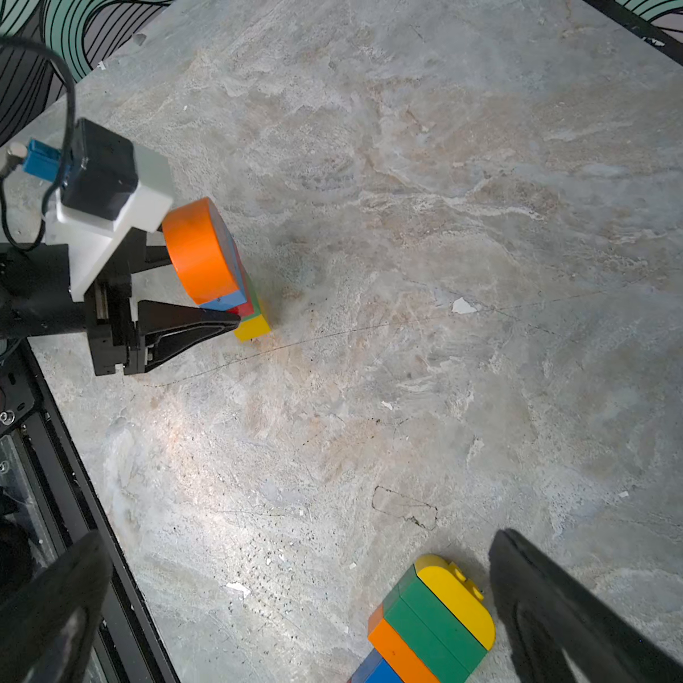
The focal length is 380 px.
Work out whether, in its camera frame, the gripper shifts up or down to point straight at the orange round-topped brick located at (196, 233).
Up.
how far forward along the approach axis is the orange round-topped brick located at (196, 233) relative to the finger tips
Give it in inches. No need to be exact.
~7 in.
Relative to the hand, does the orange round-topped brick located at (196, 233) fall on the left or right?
Left.
